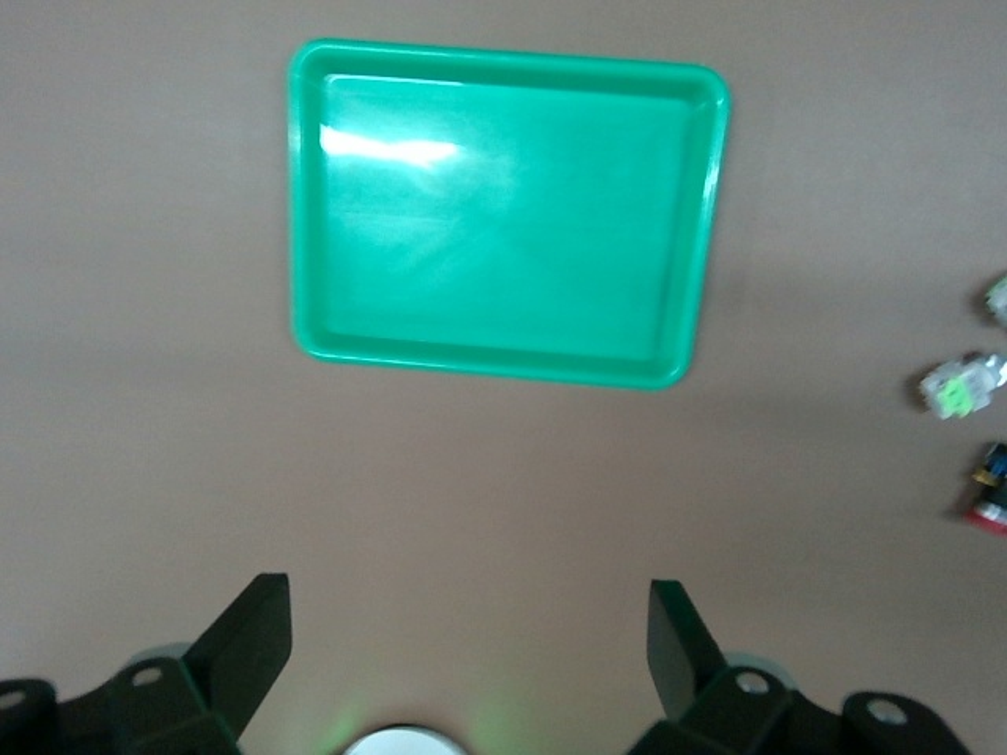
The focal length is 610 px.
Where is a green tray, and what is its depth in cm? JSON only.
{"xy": [501, 211], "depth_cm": 50.6}
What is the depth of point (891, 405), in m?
0.541
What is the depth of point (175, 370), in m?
0.560
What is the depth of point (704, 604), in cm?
60.6
